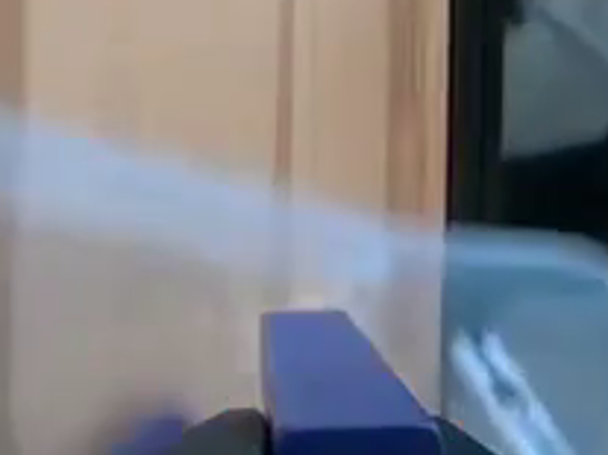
the spot at pixel <459, 221> or the spot at pixel <336, 353> in front:
the spot at pixel <336, 353>
distance from camera to the spot at pixel <7, 4>:
20.9 cm
the spot at pixel <412, 453> z distance from camera:
7.5 cm
more distant of the spot at pixel <327, 430> / the spot at pixel <7, 430>:
the spot at pixel <7, 430>
the spot at pixel <48, 359> distance from lens:
21.5 cm
